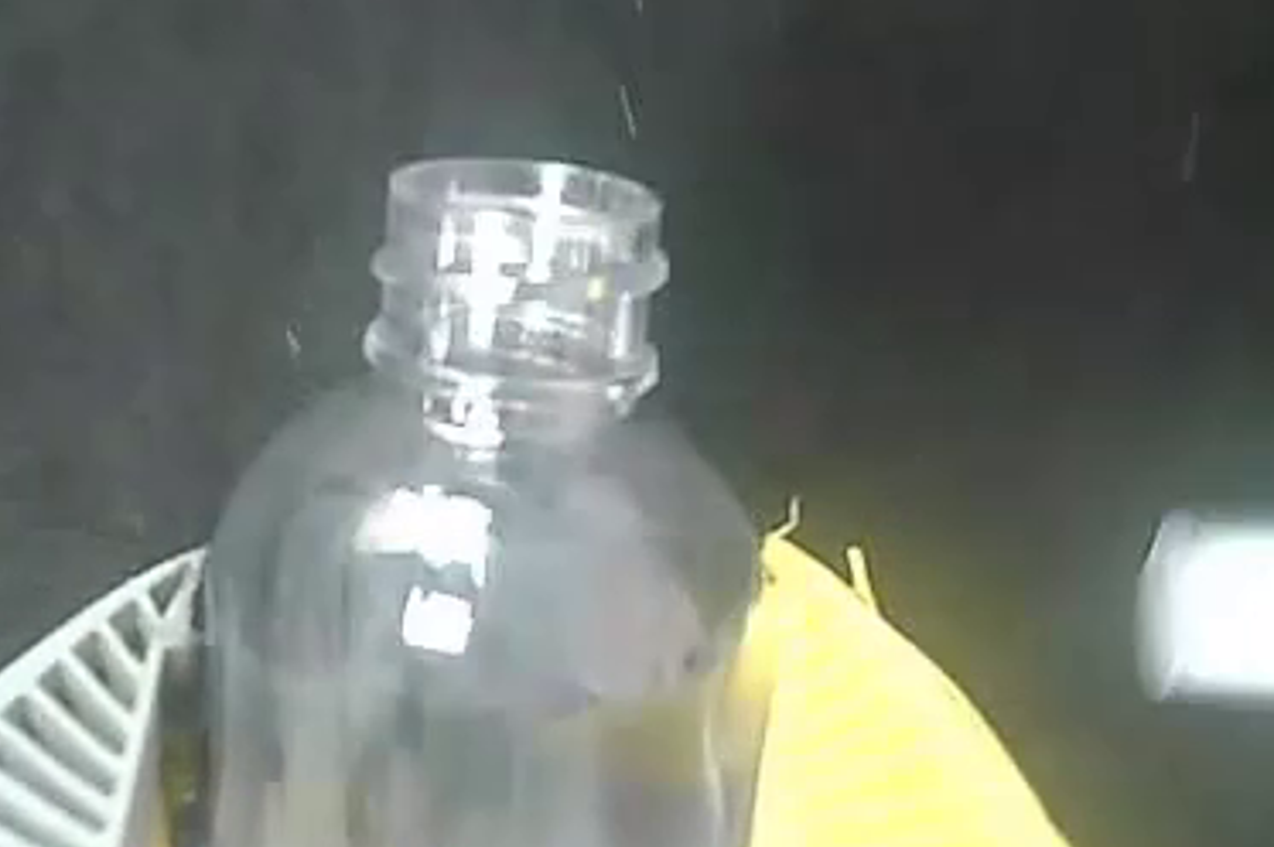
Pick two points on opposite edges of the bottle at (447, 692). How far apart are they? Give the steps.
Actual size ≈ 3.7 cm
Edges: (211, 684), (740, 704)
Size in pixels = sqrt((740 - 211)^2 + (704 - 684)^2) = 529 px
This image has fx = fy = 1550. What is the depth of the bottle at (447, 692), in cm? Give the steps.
Depth = focal length * actual size / size in pixels = 1550 * 3.7 / 529 = 10.8 cm
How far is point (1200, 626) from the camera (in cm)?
18.6
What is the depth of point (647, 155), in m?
0.18
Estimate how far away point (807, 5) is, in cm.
17.2
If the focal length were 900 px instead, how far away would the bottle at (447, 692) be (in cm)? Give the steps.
Depth = focal length * actual size / size in pixels = 900 * 3.7 / 529 = 6.3 cm
